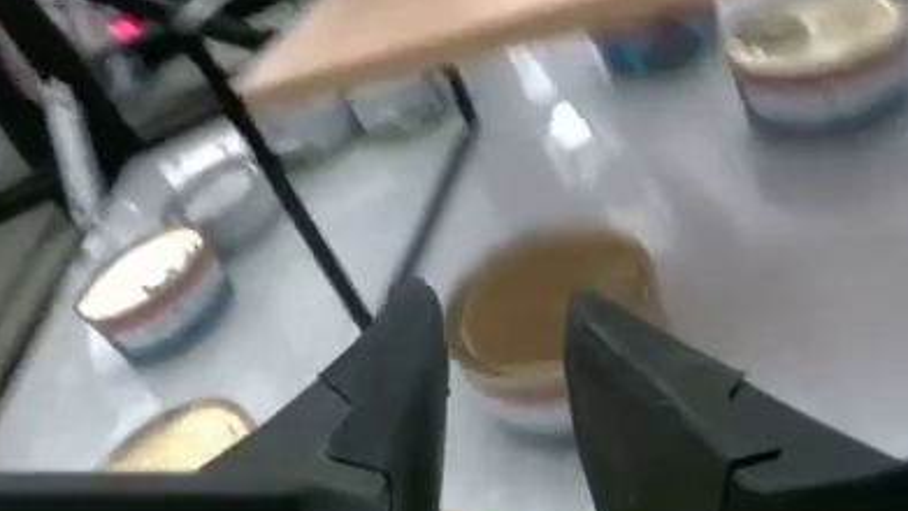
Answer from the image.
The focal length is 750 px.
Distance from the claw tips to the gold-lidded tin located at [820, 52] is estimated at 11.6 inches.
